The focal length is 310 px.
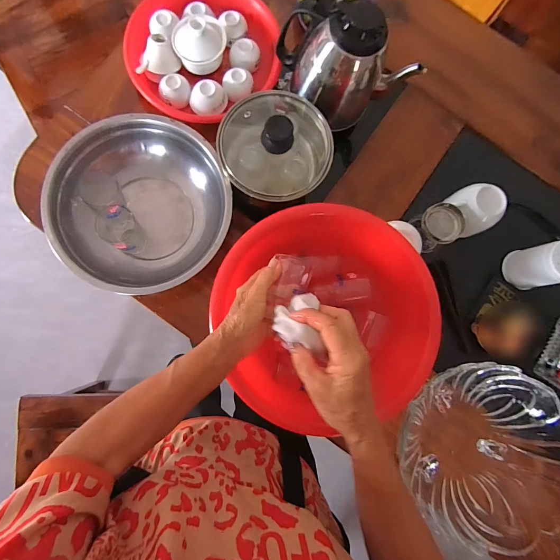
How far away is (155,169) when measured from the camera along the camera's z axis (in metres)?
0.483

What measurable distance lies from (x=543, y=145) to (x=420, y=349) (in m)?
0.484

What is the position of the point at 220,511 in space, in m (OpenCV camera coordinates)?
(-0.056, 0.214, 0.268)

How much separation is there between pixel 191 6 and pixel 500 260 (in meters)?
0.681

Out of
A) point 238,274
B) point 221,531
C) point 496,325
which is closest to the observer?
point 221,531

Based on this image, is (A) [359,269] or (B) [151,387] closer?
(B) [151,387]

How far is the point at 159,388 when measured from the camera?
30.0 centimetres

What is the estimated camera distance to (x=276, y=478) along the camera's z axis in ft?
1.150

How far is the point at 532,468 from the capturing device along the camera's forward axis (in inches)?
17.49

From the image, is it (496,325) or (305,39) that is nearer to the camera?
(305,39)

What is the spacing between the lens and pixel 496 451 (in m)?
0.489

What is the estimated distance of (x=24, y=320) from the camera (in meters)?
1.055

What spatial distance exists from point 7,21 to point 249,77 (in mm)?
875

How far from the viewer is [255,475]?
0.339 meters

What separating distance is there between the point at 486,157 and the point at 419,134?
0.132 meters

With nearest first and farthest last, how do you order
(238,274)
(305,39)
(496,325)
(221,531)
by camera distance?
1. (221,531)
2. (238,274)
3. (305,39)
4. (496,325)

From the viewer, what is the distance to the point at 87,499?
219 mm

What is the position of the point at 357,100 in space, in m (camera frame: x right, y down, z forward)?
(0.114, -0.275, 0.522)

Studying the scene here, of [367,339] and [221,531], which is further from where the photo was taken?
[367,339]

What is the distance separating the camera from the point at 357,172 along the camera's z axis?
0.558 metres

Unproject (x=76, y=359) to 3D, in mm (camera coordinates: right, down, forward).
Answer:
(-771, 300, 1073)

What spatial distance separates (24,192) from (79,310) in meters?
0.716

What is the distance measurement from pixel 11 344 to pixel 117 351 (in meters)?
0.395
